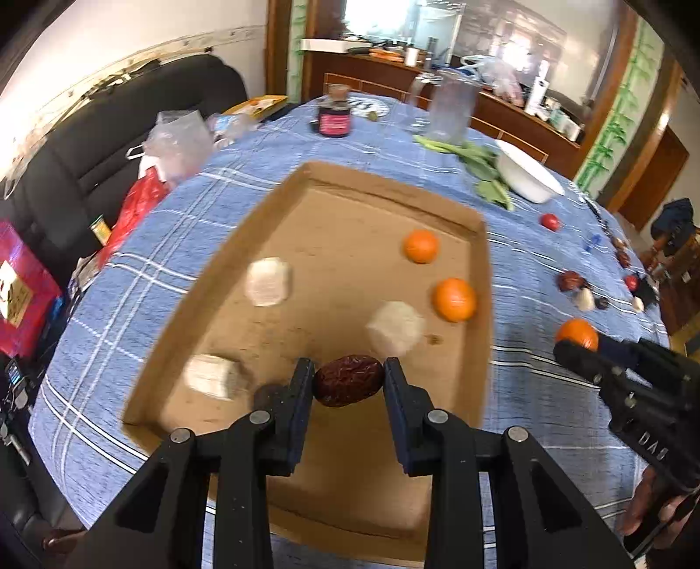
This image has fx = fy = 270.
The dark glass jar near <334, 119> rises 5.0 centimeters from the table.
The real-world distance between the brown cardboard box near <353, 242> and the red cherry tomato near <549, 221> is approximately 32.4 centimeters.
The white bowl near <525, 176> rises 6.0 centimeters from the table.
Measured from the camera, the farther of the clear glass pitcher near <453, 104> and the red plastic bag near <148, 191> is the red plastic bag.
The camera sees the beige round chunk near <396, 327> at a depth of 17.3 centimeters.
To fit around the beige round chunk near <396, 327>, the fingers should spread 3.9 centimeters.
